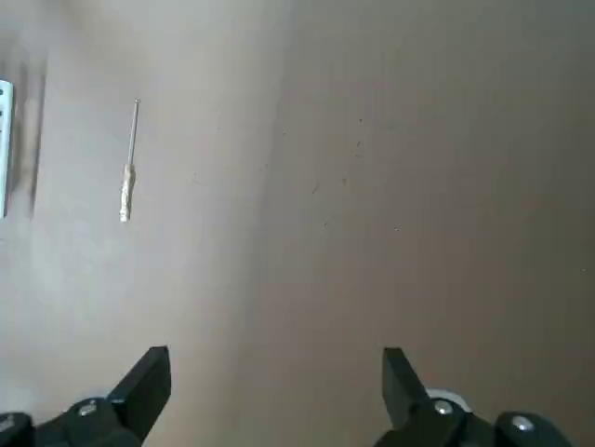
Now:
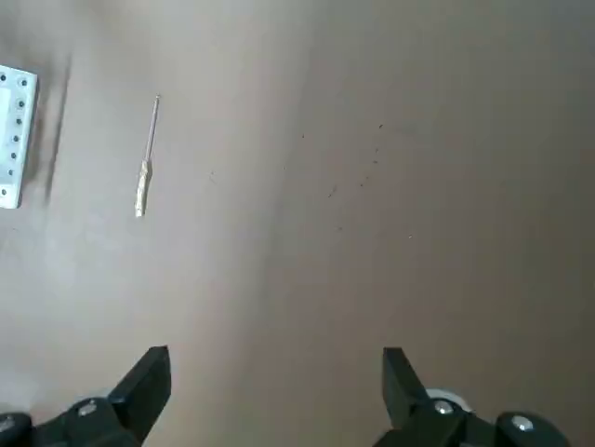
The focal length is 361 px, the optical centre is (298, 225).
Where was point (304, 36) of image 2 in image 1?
[282, 32]
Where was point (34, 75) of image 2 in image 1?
[10, 84]
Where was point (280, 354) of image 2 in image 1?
[272, 353]
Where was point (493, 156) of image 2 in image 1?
[477, 146]
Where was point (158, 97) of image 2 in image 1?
[137, 100]
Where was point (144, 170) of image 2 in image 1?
[127, 175]
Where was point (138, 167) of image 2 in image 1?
[120, 171]
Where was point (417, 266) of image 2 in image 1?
[406, 260]
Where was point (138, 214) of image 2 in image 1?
[124, 219]
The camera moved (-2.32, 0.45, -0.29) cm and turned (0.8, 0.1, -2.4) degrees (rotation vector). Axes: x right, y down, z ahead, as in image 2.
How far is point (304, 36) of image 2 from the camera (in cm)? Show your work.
Match in image 1: (282, 32)
Lens distortion: small
Without the rotation = (282, 32) rotated by (-0.8, -0.1, 2.4) degrees = (289, 38)
Shift in x = 289 - 304 = -15 px
Pixels from centre = 289 - 298 = -9 px
Depth = (focal length · move right - pixels from centre · move ahead) / shift = (361 · (-2.32) - (-9) · (-0.29)) / (-15) = (-837.52 - 2.61) / (-15) = -840.13 / (-15) = 56.0 cm
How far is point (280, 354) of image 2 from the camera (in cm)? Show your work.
Match in image 1: (272, 353)
Lens distortion: small
Without the rotation = (272, 353) rotated by (-0.8, -0.1, 2.4) degrees = (266, 357)
Shift in x = 266 - 280 = -14 px
Pixels from centre = 266 - 298 = -32 px
Depth = (focal length · move right - pixels from centre · move ahead) / shift = (361 · (-2.32) - (-32) · (-0.29)) / (-14) = (-837.52 - 9.28) / (-14) = -846.8 / (-14) = 60.5 cm
